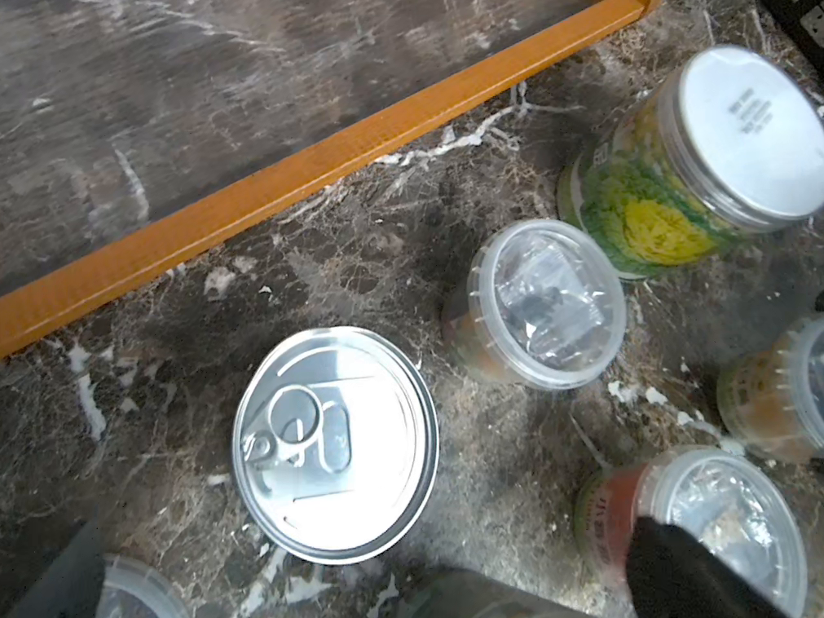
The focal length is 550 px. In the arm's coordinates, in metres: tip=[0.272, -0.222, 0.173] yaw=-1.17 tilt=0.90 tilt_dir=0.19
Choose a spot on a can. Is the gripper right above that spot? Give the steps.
Can: pixel (334, 442)
Where the gripper would land: (293, 522)
Gap right in the picture ≈ 0.013 m
Gap up in the picture ≈ 0.024 m
Picture right, in the arm's axes = (cos(yaw), sin(yaw)) = (cos(-1.17), sin(-1.17)) = (0.390, -0.921)
Picture up, in the arm's axes = (-sin(yaw), cos(yaw)) = (0.921, 0.390)
Move = gap right × picture right + gap up × picture up = 0.013 × (0.390, -0.921) + 0.024 × (0.921, 0.390) = (0.027, -0.003) m
Target = tip + move = (0.272, -0.222) + (0.027, -0.003) = (0.299, -0.225) m
Distance to move = √(0.027² + (-0.003)²) = 0.027 m
Lined up (within 0.02 m)? 0.027 ≥ 0.02, so no
